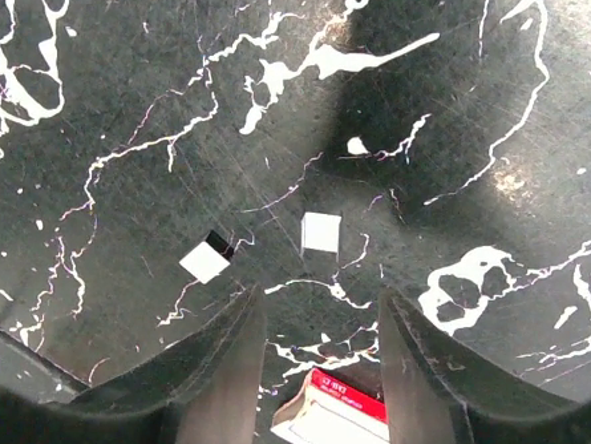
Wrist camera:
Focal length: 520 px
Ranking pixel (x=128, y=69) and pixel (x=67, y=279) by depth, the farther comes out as pixel (x=67, y=279).
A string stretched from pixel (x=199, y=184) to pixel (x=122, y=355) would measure 11.0 cm.
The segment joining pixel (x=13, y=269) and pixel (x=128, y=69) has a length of 11.9 cm.
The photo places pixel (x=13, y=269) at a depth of 23.0 cm.
